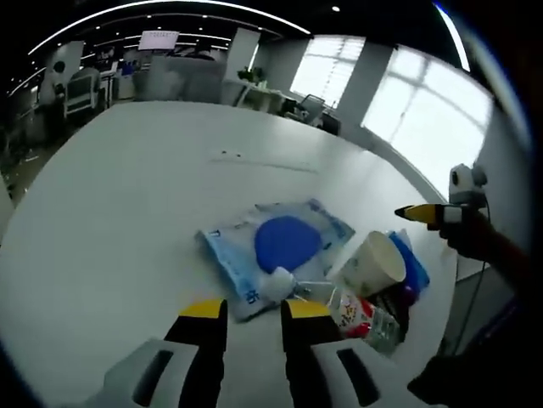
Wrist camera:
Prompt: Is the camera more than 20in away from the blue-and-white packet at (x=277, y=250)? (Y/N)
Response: N

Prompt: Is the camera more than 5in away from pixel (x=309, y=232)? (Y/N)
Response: Y

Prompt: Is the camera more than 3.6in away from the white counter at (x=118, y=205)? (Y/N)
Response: Y

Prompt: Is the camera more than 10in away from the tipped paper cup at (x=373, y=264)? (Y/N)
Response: N

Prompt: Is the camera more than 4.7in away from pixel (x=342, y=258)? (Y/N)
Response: Y

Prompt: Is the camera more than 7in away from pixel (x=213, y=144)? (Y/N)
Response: Y

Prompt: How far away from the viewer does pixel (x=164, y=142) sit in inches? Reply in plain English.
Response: The depth at pixel (x=164, y=142) is 13.4in.

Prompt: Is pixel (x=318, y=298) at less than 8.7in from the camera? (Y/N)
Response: Y

